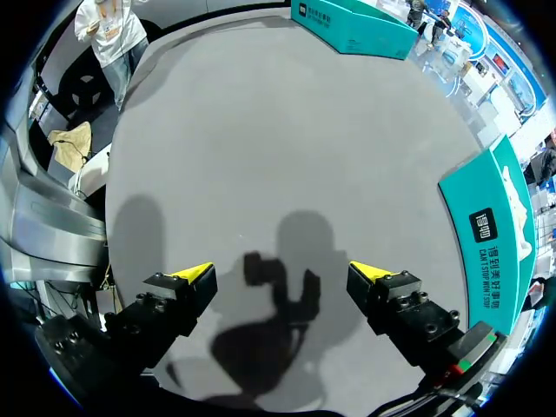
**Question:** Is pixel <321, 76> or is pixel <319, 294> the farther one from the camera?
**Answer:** Pixel <321, 76>.

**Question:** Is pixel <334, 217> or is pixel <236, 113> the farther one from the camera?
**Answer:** Pixel <236, 113>.

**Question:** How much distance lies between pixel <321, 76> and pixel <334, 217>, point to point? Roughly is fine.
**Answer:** About 30 cm.

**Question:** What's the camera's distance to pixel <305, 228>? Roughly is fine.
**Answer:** About 23 cm.

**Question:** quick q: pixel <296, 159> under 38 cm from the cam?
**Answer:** Yep.

